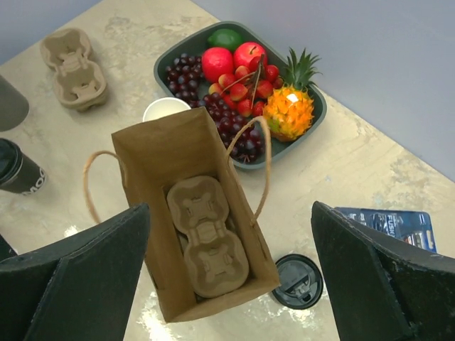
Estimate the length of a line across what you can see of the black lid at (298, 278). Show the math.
True span ≈ 9.0 cm
Endpoints: (295, 308), (302, 255)
Span in the image = sqrt((302 - 295)^2 + (308 - 255)^2) = 53 px
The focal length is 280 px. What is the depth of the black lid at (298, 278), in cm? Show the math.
Depth = focal length * true span / span in the image = 280 * 9.0 / 53 = 47.5 cm
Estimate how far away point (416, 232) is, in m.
0.549
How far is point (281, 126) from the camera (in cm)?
53.7
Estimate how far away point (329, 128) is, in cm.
63.7
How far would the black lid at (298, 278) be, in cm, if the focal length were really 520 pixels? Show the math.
Depth = focal length * true span / span in the image = 520 * 9.0 / 53 = 88.3 cm
